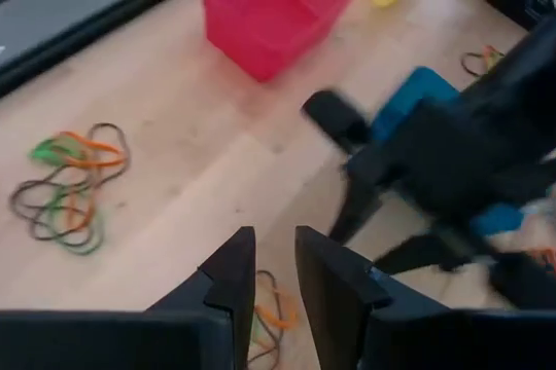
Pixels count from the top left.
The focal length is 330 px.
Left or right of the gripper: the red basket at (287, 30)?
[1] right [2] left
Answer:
[1]
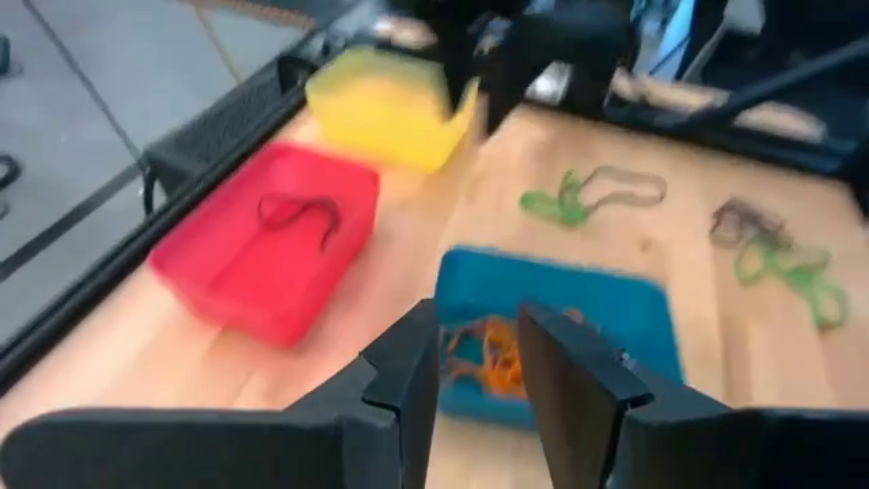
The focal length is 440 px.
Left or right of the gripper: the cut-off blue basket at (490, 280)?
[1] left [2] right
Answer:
[2]
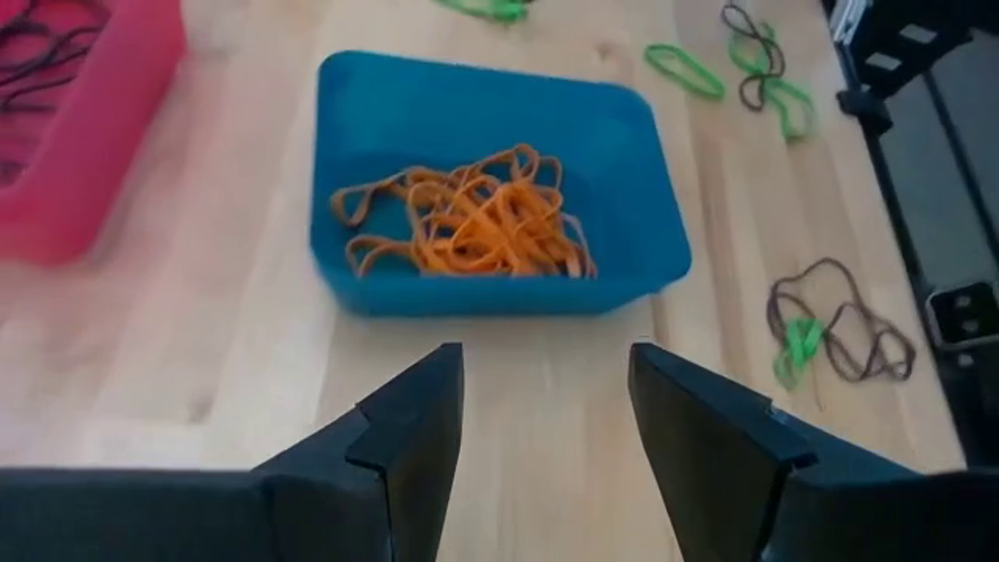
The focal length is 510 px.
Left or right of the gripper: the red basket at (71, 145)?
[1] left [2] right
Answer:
[1]
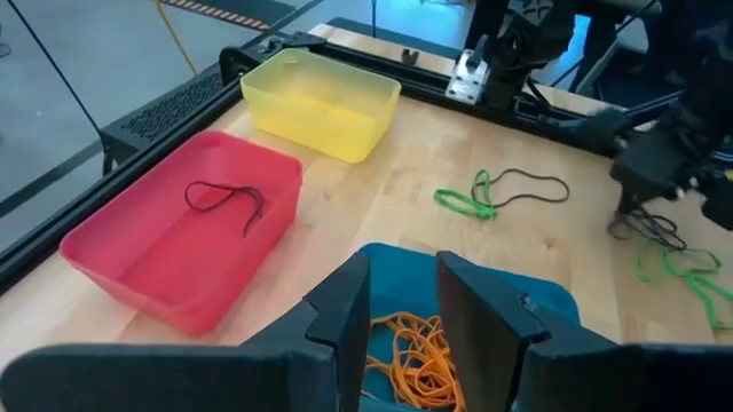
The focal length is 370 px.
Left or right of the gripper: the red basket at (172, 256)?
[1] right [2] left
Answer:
[2]
